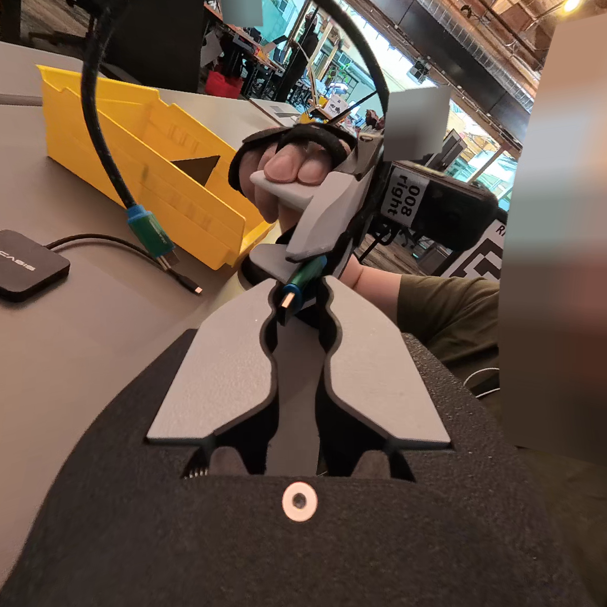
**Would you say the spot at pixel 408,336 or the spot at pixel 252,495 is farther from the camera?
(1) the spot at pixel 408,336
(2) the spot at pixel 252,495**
1

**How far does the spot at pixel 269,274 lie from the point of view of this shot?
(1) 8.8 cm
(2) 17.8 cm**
2

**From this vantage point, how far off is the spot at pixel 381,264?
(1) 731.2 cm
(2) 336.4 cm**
2

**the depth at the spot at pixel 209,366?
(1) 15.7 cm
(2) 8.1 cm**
2

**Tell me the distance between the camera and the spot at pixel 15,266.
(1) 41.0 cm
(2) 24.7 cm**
2

